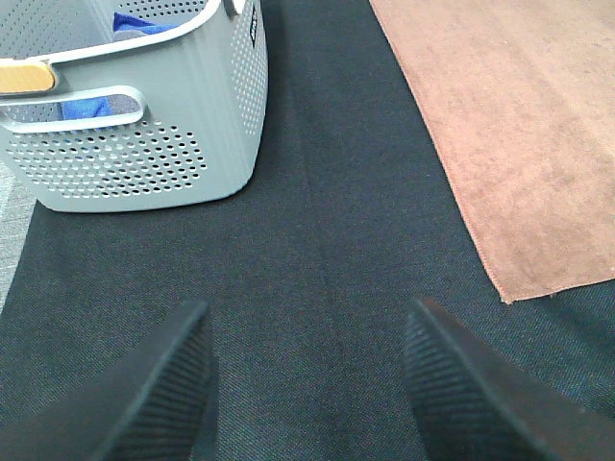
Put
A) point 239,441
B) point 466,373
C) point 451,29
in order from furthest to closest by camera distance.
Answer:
point 451,29 → point 239,441 → point 466,373

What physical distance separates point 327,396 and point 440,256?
15.1 centimetres

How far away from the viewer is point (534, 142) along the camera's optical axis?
47.8cm

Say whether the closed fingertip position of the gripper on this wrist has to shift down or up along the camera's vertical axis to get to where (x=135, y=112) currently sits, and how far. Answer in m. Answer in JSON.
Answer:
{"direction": "up", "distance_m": 0.106}

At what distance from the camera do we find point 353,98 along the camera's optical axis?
550mm

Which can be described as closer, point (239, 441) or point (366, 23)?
point (239, 441)

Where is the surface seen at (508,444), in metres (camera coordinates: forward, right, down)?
(0.067, 0.028, 0.033)

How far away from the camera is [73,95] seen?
347 mm

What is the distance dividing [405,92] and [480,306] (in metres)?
0.274

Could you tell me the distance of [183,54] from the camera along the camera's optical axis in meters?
0.340

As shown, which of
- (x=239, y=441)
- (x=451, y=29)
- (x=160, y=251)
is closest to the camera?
(x=239, y=441)

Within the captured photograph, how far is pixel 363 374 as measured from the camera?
350 mm

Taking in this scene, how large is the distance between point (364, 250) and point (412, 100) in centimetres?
21.1

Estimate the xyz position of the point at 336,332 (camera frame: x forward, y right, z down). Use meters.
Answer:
(0.372, 0.024, 0.097)

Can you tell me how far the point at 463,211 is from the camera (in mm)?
434

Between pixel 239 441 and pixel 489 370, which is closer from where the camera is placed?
pixel 489 370

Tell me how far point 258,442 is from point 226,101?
25.9 cm

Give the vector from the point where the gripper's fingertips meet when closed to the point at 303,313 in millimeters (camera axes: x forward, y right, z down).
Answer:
(265, -2, 53)

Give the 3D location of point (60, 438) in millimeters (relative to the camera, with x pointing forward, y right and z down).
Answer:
(63, -33, 30)

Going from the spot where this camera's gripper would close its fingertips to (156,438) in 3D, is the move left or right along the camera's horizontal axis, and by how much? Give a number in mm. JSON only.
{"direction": "left", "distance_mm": 26}

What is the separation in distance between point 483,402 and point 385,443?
0.902 ft

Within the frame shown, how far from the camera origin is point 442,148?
487 mm

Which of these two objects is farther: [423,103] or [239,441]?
[423,103]

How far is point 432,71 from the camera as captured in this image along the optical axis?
566mm

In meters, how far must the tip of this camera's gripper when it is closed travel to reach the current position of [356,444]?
0.239

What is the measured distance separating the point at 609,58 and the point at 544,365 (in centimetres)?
39.4

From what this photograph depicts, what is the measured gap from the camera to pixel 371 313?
37.9cm
